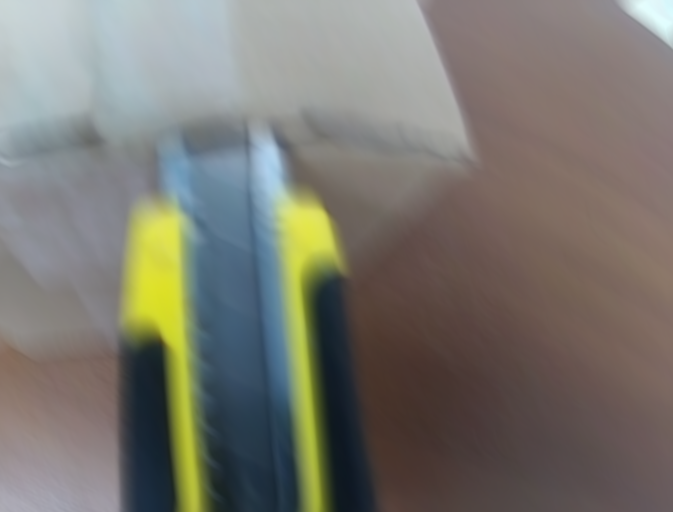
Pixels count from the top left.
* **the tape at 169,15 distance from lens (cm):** 8
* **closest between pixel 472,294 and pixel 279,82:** pixel 279,82
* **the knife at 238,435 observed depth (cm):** 6
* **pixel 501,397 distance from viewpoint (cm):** 25
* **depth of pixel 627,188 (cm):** 33
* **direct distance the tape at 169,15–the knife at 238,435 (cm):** 7
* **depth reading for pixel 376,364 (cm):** 24
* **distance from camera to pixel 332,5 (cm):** 9
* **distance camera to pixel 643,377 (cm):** 28
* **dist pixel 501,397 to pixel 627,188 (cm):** 19
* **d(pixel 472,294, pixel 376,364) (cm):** 7
